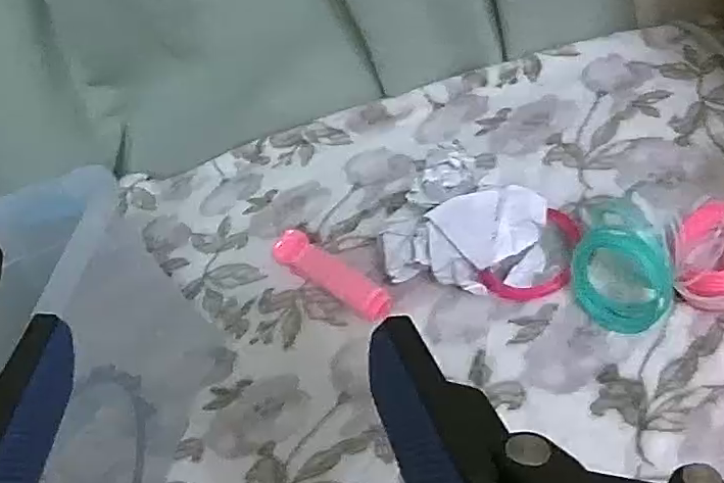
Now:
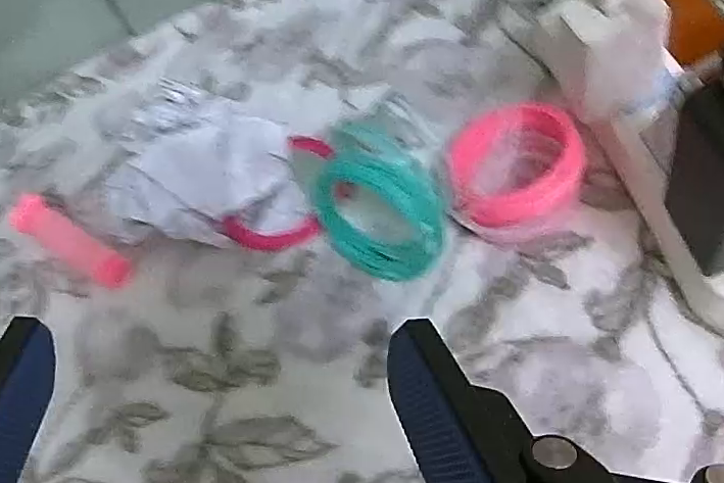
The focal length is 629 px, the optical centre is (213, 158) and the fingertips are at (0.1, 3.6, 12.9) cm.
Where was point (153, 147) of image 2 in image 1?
[444, 203]
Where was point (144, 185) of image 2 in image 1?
[432, 234]
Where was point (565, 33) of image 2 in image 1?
out of view
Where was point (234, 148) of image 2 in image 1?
[504, 212]
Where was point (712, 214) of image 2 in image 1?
out of view
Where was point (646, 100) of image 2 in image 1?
out of view
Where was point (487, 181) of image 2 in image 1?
[698, 260]
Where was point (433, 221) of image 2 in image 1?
[662, 289]
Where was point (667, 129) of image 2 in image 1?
out of view
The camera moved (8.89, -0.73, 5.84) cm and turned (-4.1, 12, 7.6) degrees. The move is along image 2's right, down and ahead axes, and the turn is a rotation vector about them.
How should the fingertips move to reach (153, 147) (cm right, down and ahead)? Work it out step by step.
Same point in image 1: (444, 203)
Lens distortion: too large to triangulate
Estimated depth ~ 30.9 cm
Right of the camera = (x - centre x) * depth / focal length = (153 - 213) * 30.9 / 629 = -2.9 cm
Down from the camera = (y - centre y) * depth / focal length = (147 - 158) * 30.9 / 629 = -0.5 cm
Offset = (right, down, depth) - fingertips = (-2.9, -0.5, 30.9) - (0.1, 3.6, 12.9) = (-3.0, -4.1, 18.0) cm
Would closing now pinch that exact spot? no
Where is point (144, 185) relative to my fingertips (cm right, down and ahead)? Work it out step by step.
Same point in image 1: (432, 234)
Lens distortion: too large to triangulate
Estimated depth ~ 31.1 cm
Right of the camera = (x - centre x) * depth / focal length = (144 - 213) * 31.1 / 629 = -3.4 cm
Down from the camera = (y - centre y) * depth / focal length = (185 - 158) * 31.1 / 629 = 1.3 cm
Offset = (right, down, depth) - fingertips = (-3.4, 1.3, 31.1) - (0.1, 3.6, 12.9) = (-3.5, -2.3, 18.2) cm
Would closing now pinch that exact spot? no
